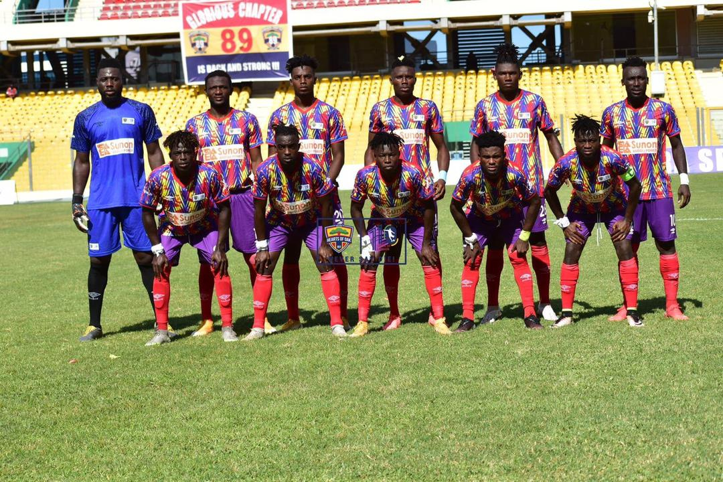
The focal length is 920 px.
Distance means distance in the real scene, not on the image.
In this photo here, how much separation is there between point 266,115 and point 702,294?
31.6 m

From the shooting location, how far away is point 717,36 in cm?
4072

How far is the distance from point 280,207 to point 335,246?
22.7 inches

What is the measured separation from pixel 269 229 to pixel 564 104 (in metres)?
29.8

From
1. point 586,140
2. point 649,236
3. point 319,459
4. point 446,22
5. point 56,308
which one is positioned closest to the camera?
point 319,459

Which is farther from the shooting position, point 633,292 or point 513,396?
point 633,292

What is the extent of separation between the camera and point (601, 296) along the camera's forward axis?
934cm

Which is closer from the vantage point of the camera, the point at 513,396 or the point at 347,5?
the point at 513,396

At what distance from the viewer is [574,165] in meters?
7.67

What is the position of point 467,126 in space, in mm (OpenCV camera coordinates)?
(3800, -4112, 32969)

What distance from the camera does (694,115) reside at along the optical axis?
31.7m

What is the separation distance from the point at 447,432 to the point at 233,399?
1.55m

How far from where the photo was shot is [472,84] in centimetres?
3812

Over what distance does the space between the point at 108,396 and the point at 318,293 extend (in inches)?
193

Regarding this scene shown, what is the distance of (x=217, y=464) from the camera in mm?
4539

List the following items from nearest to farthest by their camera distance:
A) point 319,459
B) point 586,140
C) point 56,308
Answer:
point 319,459 → point 586,140 → point 56,308

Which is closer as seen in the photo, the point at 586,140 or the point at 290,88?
the point at 586,140

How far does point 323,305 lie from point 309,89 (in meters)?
2.56

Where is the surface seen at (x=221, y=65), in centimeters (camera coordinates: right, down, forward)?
(-593, -744, 3909)

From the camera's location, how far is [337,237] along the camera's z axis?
26.0 feet

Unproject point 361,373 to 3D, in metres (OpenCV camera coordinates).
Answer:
(0.00, 0.91, 6.31)

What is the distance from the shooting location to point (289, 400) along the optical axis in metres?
5.68

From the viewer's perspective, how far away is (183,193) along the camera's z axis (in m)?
7.82
